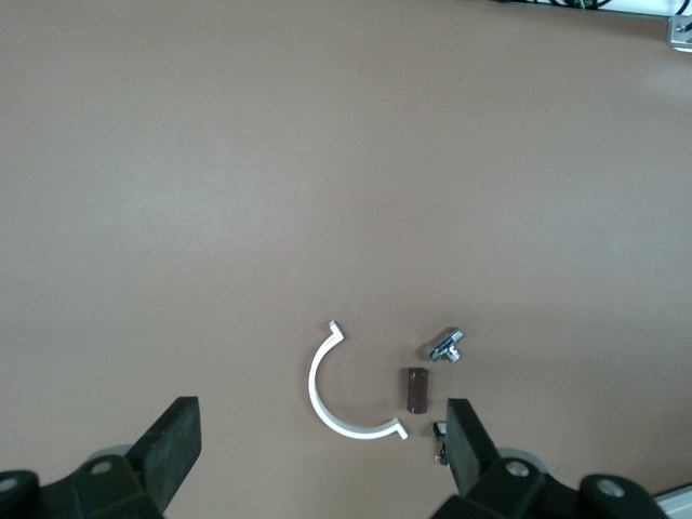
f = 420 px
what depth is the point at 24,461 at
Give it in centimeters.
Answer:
The camera is 62 centimeters from the point at 24,461.
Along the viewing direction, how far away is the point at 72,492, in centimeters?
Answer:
Looks like 10 centimeters.
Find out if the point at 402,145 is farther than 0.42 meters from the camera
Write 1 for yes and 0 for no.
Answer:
1
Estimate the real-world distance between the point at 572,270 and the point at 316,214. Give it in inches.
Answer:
Estimated: 15 inches.
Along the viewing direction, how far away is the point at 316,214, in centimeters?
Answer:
It's roughly 62 centimeters from the lens.
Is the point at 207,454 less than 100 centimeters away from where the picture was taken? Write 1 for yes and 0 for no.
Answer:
1
